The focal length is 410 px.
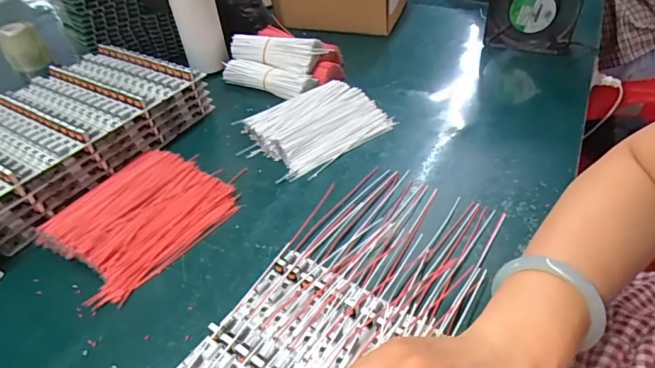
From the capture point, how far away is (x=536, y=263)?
0.277 metres

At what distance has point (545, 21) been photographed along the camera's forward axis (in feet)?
1.970

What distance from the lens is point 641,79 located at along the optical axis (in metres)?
1.029

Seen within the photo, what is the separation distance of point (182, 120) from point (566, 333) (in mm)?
468

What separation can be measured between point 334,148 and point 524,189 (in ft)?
0.681

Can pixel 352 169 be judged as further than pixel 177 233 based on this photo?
Yes

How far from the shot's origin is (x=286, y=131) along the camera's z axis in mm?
489

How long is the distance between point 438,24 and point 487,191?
41.9cm

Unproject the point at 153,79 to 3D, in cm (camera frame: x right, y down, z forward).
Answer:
(-21.7, -13.1, 51.8)

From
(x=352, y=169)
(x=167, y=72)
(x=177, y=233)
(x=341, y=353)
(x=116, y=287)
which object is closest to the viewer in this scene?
(x=341, y=353)

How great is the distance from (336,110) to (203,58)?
26.9 cm

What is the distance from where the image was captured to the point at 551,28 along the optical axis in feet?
1.989

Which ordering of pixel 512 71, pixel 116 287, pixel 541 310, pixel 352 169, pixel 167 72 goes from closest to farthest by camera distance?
1. pixel 541 310
2. pixel 116 287
3. pixel 352 169
4. pixel 167 72
5. pixel 512 71

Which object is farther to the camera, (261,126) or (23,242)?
(261,126)

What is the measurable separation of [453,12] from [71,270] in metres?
0.717

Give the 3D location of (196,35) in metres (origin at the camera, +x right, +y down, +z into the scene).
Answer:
(-0.196, -0.222, 0.620)

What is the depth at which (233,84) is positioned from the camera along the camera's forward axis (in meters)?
0.612

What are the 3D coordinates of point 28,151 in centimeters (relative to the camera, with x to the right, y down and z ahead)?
(-30.4, -3.3, 42.1)

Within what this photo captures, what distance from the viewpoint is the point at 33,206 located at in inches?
15.75

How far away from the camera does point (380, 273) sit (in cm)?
35.2

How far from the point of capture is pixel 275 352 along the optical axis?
0.305 meters

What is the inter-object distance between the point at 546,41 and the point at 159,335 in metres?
0.636
